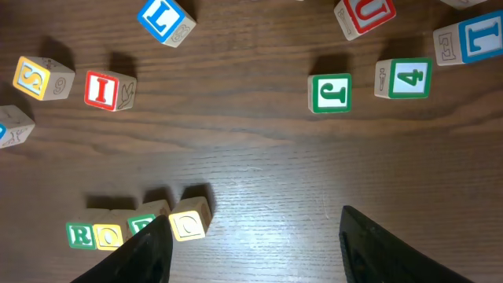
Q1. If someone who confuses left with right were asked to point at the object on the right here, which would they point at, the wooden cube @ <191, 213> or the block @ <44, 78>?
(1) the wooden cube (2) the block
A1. (2) the block

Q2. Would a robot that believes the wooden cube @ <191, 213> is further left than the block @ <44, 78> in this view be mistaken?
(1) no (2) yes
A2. (2) yes

